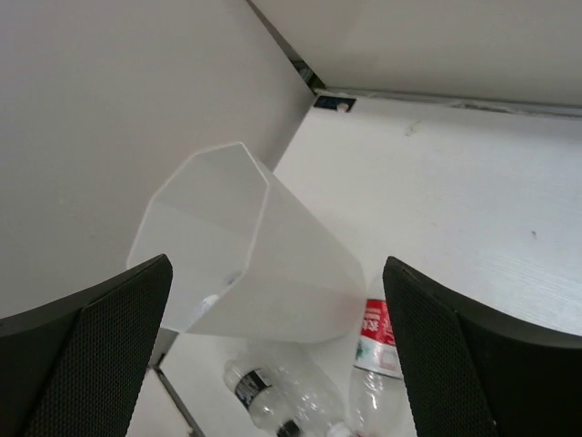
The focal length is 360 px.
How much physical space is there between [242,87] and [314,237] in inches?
17.37

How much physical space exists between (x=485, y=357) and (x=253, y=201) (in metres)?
0.42

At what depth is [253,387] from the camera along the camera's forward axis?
0.54 m

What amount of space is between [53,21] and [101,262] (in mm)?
388

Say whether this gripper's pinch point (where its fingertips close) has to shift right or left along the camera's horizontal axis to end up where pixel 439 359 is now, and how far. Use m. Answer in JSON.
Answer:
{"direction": "right", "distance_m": 0.045}

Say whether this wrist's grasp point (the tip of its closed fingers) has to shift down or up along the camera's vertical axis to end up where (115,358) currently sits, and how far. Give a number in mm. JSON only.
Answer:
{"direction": "down", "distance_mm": 23}

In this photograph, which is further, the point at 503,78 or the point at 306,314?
the point at 503,78

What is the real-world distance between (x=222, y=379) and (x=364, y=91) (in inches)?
24.61

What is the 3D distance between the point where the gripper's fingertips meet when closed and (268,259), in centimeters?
19.2

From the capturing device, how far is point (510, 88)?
51.5 cm

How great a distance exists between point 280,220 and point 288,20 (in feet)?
1.56

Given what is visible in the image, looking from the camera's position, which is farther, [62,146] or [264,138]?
[264,138]

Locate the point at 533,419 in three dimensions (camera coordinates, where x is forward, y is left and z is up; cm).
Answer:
(6.1, -4.2, -3.4)

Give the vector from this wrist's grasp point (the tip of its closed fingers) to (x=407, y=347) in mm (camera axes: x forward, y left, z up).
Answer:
(-31, -45, -25)

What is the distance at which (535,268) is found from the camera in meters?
0.43

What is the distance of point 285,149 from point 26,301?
59.5 centimetres

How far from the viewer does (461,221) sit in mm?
509

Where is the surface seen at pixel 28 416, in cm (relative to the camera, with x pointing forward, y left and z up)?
(7.2, 5.3, -3.9)

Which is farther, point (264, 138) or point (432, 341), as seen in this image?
point (264, 138)

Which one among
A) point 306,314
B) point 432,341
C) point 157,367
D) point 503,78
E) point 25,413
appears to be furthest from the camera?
point 157,367

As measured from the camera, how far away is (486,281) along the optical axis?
0.46 metres

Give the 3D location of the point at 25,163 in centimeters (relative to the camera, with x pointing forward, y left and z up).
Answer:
(52.2, 39.5, 9.0)

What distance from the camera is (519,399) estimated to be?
0.06 m

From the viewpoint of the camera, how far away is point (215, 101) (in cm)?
69.4

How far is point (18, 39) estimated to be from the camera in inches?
18.63

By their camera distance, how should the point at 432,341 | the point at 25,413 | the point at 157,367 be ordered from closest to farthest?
1. the point at 25,413
2. the point at 432,341
3. the point at 157,367

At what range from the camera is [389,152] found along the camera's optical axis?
2.070 ft
